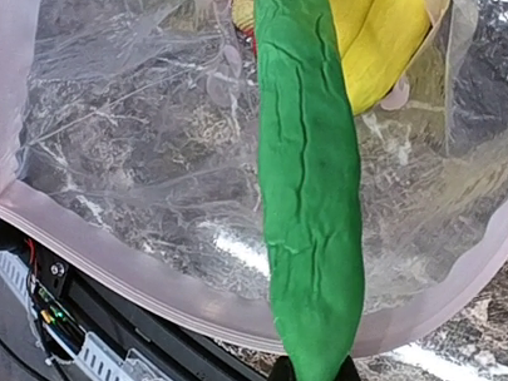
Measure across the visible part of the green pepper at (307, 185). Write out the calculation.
Physical size: about 1.9 cm
Opposite edges: (261, 187), (359, 183)
Size in the image = sqrt((359 - 261)^2 + (187 - 183)^2) = 98 px
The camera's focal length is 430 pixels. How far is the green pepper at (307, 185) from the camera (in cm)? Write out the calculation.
Depth = focal length * physical size / size in the image = 430 * 1.9 / 98 = 8.3 cm
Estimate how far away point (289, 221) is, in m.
0.081
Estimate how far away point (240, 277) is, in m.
0.304
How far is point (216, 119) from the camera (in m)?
0.324
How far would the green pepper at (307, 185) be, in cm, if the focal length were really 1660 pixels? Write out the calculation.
Depth = focal length * physical size / size in the image = 1660 * 1.9 / 98 = 32.2 cm
